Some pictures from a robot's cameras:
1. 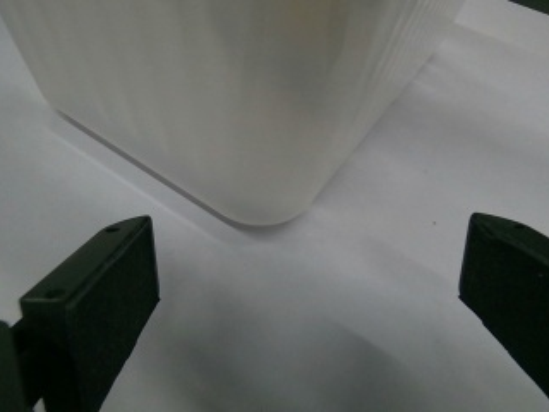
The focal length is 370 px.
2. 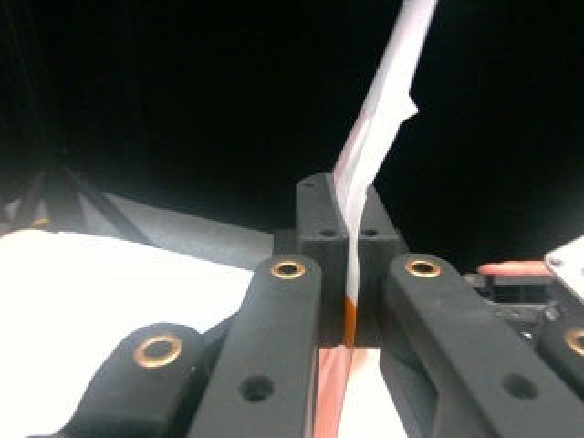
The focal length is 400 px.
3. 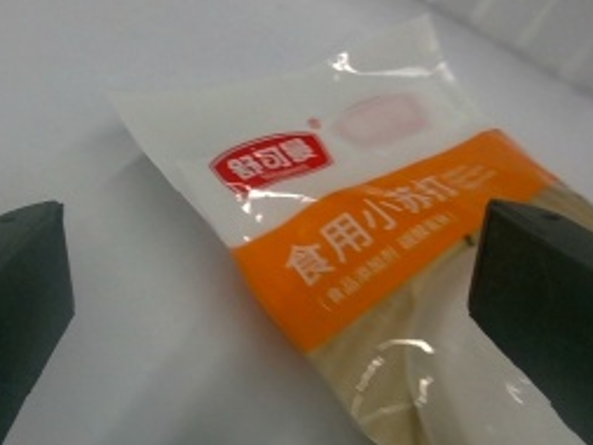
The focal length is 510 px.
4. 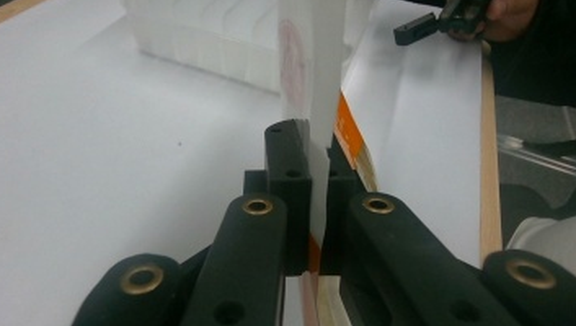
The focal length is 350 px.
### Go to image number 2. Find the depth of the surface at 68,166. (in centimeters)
133.8

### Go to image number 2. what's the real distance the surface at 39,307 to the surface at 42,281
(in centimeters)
3.6

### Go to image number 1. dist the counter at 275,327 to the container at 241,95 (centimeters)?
7.4

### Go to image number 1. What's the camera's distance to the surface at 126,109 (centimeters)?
12.5

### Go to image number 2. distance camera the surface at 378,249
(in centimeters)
8.5

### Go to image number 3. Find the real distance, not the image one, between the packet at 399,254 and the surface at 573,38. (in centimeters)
15.8

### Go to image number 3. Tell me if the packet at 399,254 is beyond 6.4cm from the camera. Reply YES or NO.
YES.

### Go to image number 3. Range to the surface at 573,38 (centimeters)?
24.6

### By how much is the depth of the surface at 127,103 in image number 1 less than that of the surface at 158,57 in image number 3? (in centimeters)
7.6

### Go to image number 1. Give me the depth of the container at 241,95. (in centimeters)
9.0

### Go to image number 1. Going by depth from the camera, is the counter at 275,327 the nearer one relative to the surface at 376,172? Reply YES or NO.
YES.

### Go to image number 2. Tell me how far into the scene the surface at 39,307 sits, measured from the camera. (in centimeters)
34.8

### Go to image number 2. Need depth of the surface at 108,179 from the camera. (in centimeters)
150.9

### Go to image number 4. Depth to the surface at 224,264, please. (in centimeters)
6.0

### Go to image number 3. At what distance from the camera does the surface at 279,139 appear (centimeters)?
18.4

